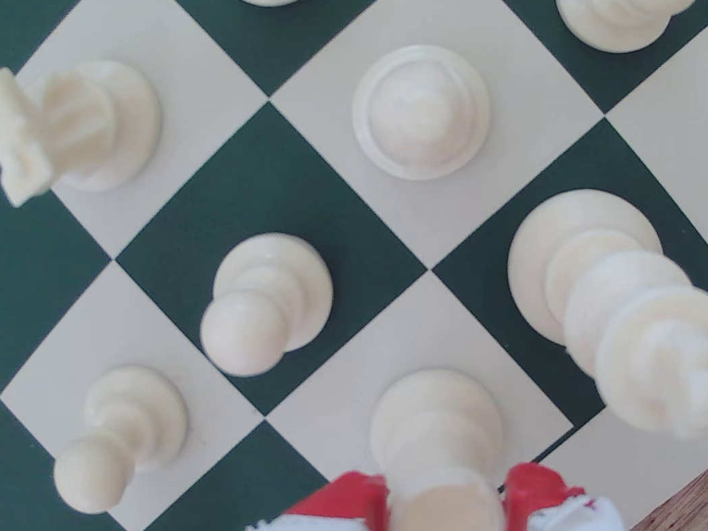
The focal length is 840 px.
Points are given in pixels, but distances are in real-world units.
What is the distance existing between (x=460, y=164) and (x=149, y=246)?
5.1cm

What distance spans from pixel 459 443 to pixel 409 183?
4.0cm

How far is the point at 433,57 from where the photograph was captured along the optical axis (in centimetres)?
11.9

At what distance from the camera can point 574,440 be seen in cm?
13.3

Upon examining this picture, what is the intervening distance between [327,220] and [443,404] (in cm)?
3.3

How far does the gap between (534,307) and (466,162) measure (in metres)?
0.02

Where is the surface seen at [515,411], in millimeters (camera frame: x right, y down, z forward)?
(26, 24, 133)

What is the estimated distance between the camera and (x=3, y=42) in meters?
0.13

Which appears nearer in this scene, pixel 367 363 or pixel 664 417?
pixel 664 417

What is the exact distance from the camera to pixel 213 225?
130 mm

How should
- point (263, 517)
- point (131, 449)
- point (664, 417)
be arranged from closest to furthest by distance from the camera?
point (664, 417) → point (131, 449) → point (263, 517)

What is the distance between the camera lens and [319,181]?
5.03 inches

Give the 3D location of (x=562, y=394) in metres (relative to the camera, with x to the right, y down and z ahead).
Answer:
(0.034, 0.021, 0.132)

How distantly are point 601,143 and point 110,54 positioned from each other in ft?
0.26

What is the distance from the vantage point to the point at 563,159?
12.5cm

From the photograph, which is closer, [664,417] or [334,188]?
[664,417]

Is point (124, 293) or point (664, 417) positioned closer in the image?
point (664, 417)

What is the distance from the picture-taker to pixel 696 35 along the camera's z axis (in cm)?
12.0

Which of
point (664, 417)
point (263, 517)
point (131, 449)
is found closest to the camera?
point (664, 417)

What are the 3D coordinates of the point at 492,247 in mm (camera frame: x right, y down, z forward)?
(21, -3, 128)

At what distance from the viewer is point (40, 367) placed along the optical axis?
136 mm

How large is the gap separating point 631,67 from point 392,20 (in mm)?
38

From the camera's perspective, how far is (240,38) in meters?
0.12
